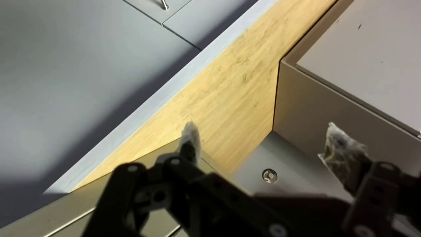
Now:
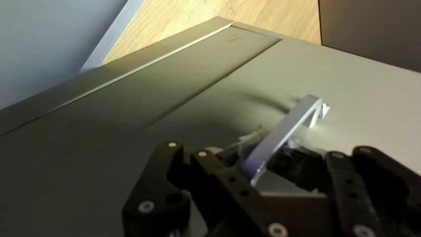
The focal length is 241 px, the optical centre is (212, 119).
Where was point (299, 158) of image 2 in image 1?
on the gripper
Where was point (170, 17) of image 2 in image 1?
[146, 144]
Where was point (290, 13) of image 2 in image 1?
[249, 119]
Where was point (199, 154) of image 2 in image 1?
on the gripper
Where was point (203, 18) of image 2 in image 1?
[174, 138]
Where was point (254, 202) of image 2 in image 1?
on the gripper
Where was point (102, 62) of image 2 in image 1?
[75, 186]
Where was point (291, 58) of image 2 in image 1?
hidden
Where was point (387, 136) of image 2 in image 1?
out of view
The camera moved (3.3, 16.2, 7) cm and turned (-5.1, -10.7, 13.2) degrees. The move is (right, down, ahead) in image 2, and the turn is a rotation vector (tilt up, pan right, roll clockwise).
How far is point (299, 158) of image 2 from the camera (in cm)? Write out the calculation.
Same point in image 1: it moves with the camera, so can't triangulate
Depth by eye ≈ 12.1 cm
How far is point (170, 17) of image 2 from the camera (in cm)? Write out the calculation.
Same point in image 1: (146, 144)
Lens distortion: small
Without the rotation = (146, 144) rotated by (5.1, 10.7, -13.2) degrees = (197, 131)
Shift in y = 131 − 17 = 114 px
Pixels from centre = 131 − 119 = 12 px
Depth = (focal length × move down − pixels from centre × move ahead) ÷ shift = (241 × 16.2 − 12 × 7) ÷ 114 = (3904.2 − 84) ÷ 114 = 3820.2 ÷ 114 = 33.5 cm
